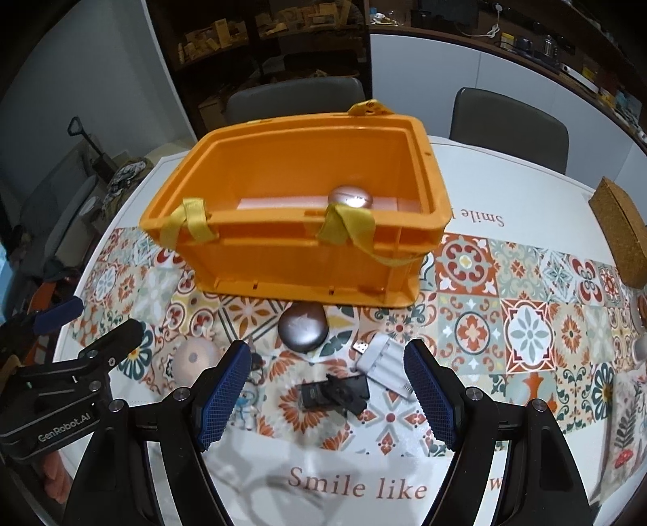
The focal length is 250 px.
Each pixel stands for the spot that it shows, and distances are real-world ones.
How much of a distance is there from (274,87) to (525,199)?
640 mm

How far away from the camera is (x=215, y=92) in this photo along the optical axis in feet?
3.038

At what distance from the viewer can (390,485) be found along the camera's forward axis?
7.24 inches

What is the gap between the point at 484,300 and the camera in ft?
0.898

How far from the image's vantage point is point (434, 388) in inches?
3.11

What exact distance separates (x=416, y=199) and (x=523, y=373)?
246 millimetres

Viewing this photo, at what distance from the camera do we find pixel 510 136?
41.3cm

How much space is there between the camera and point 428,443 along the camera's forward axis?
0.202 m

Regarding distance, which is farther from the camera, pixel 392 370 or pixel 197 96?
pixel 197 96

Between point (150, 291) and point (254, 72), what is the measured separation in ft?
4.949

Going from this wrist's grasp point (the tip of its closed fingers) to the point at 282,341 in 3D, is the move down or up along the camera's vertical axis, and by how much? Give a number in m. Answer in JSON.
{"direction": "down", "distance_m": 0.031}

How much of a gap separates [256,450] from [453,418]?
238 millimetres

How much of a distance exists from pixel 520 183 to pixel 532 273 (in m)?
0.241

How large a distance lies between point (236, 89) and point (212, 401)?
1.313m

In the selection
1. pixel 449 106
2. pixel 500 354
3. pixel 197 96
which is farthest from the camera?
pixel 197 96

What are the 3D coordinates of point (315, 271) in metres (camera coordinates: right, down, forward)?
(-0.012, -0.008, 0.253)

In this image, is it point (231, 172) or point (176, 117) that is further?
point (176, 117)

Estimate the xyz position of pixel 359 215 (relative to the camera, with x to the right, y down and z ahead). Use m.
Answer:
(0.021, -0.041, 0.156)

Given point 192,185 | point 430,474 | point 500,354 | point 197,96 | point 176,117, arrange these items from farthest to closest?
point 176,117 → point 197,96 → point 192,185 → point 500,354 → point 430,474

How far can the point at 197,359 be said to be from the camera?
0.241m

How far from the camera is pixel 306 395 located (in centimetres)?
22.5

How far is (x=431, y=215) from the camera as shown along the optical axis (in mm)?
162

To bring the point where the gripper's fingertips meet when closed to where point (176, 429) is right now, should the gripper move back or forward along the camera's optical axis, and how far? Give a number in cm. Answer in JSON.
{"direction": "back", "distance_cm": 7.3}

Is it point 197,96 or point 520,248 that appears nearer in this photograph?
point 520,248

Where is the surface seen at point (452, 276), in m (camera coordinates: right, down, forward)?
(0.163, -0.003, 0.296)

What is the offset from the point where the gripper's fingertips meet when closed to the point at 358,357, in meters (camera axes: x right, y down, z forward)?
(0.032, 0.048, 0.132)

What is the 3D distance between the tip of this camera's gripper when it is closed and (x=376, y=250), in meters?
0.092
